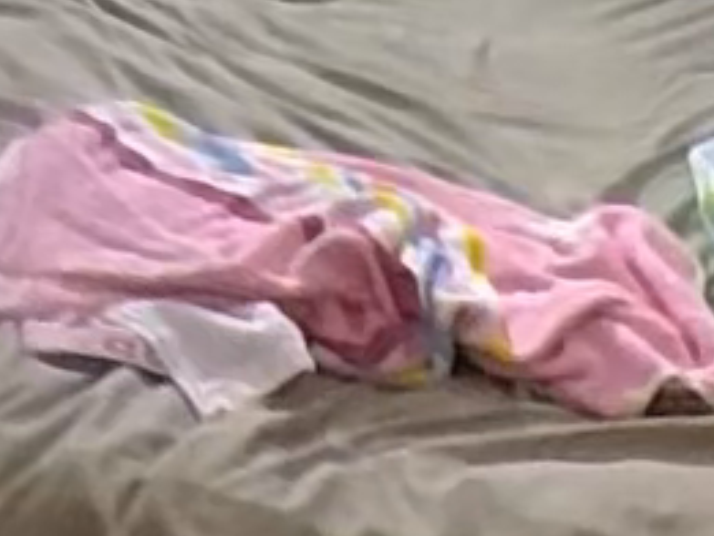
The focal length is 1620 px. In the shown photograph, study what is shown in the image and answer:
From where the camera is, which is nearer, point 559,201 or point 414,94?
point 559,201

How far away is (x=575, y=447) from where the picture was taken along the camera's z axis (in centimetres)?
92.4

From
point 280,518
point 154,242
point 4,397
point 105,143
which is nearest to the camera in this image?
point 280,518

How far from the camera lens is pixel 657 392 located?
3.141ft

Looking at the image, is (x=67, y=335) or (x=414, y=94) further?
(x=414, y=94)

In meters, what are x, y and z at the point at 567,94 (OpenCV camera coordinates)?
(0.186, -0.153, 1.429)

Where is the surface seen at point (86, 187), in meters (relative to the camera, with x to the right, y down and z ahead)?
(-0.188, -0.056, 1.131)

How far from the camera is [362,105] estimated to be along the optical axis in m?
1.425

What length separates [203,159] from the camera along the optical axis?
119.1 cm

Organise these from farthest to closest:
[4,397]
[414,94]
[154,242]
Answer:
[414,94], [154,242], [4,397]

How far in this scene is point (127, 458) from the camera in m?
0.876

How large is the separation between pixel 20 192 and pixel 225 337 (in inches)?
9.61

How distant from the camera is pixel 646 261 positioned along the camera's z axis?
111.3cm

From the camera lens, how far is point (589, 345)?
99.8cm

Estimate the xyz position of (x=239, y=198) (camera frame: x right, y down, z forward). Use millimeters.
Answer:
(-79, -47, 1091)

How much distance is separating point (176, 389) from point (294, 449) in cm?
9.9

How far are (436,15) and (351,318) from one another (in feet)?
2.479

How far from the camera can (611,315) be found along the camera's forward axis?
101.1cm

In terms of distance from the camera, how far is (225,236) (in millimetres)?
1040

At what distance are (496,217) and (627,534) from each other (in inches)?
16.91

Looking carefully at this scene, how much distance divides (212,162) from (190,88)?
9.54 inches

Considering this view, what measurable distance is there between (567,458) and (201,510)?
0.220 metres
